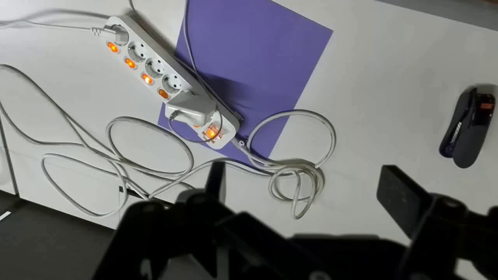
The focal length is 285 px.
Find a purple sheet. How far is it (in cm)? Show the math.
Position in the image: (256, 58)
Edge pixels: (180, 32), (302, 91)
Size in pixels = √((302 - 180)² + (91 - 32)²) = 136 px
Physical size ≈ 25.8 cm
Distance from the camera = focal length · physical size / size in pixels = 285 · 25.8 / 136 = 54.1 cm
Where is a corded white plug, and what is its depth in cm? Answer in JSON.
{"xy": [113, 35], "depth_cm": 51.1}
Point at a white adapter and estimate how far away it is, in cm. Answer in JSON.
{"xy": [192, 107], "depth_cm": 49.6}
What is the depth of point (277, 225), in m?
0.717
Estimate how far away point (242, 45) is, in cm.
53.1
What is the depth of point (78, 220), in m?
0.891
